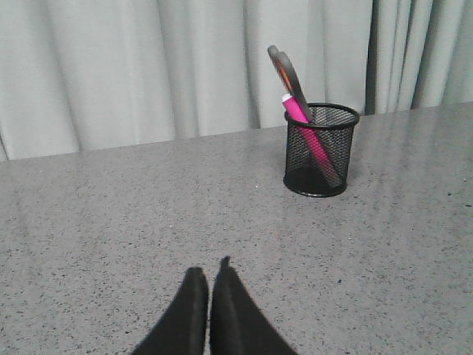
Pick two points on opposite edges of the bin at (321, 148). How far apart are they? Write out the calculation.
Real span ≈ 12.2 cm
Edge pixels: (321, 196), (322, 103)
Apparent span = √((322 − 321)² + (196 − 103)²) = 93 px
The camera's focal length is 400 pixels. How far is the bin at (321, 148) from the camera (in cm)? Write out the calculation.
Depth = focal length × real span / apparent span = 400 × 12.2 / 93 = 52.5 cm
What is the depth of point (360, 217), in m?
0.465
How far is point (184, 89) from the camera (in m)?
0.672
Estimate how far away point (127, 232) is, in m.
0.451
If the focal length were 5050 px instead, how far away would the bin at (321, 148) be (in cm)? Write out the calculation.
Depth = focal length × real span / apparent span = 5050 × 12.2 / 93 = 662.5 cm
